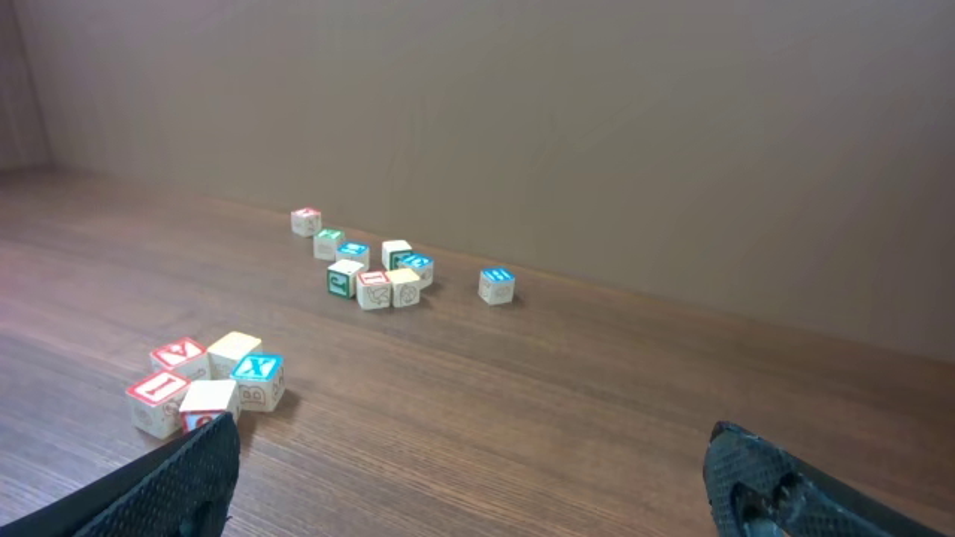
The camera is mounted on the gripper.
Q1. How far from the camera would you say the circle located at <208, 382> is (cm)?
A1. 33.3 centimeters

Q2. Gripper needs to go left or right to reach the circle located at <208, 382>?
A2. Left

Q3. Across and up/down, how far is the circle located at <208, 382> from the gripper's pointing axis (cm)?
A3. Left 18.5 centimeters, down 14.0 centimeters

